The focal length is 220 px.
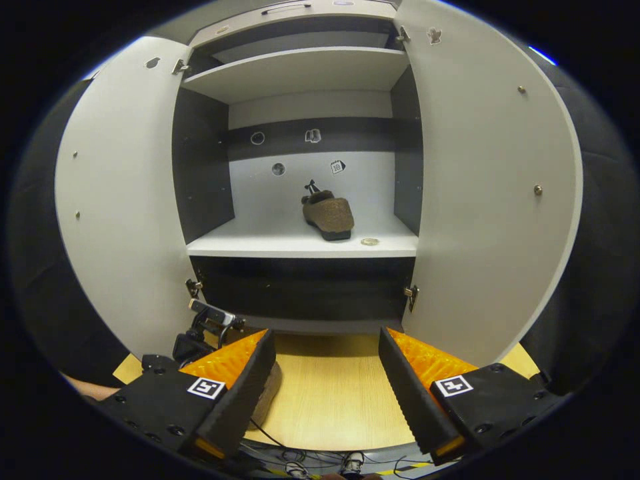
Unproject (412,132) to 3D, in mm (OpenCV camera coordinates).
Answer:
(186, -251, 352)

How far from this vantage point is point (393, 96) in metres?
0.431

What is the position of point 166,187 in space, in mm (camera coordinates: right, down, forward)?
(-292, -116, 314)

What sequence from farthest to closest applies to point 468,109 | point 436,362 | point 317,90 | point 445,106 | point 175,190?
point 317,90
point 175,190
point 445,106
point 468,109
point 436,362

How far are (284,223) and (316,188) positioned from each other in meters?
0.150

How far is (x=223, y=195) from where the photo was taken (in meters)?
0.561

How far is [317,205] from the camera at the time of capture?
0.394 meters

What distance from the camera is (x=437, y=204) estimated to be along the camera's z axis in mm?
273

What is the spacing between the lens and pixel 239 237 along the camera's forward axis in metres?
0.449

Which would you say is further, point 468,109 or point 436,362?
point 468,109

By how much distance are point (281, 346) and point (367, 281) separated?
0.308m

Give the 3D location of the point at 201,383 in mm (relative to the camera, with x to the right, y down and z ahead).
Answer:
(-52, 70, 61)

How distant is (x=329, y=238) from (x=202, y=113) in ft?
1.593

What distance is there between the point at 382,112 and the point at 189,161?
530 mm

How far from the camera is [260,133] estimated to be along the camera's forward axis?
54.4 cm

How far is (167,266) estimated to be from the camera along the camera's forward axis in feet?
1.041

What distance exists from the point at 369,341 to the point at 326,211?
0.397m

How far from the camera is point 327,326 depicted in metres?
0.411

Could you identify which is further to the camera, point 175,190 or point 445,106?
point 175,190

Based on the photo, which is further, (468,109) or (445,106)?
(445,106)

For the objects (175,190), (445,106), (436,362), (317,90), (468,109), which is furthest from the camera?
(317,90)

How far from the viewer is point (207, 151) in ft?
1.480
